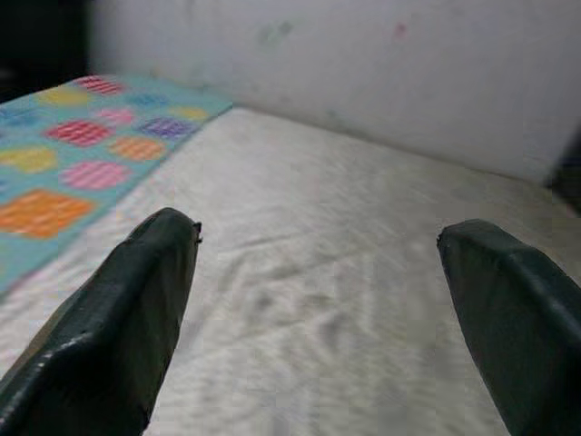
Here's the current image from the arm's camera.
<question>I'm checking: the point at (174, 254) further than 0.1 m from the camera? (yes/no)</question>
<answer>no</answer>
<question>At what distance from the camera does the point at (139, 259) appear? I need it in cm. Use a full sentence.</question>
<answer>From the lens, the point at (139, 259) is about 7.0 cm away.</answer>
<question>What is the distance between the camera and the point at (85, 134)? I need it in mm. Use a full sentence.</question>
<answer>Looking through the camera, the point at (85, 134) is about 943 mm away.</answer>
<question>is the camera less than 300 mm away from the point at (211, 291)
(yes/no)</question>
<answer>no</answer>
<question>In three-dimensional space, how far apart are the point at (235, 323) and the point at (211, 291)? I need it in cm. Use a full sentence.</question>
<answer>The segment joining the point at (235, 323) and the point at (211, 291) has a length of 7.3 cm.</answer>
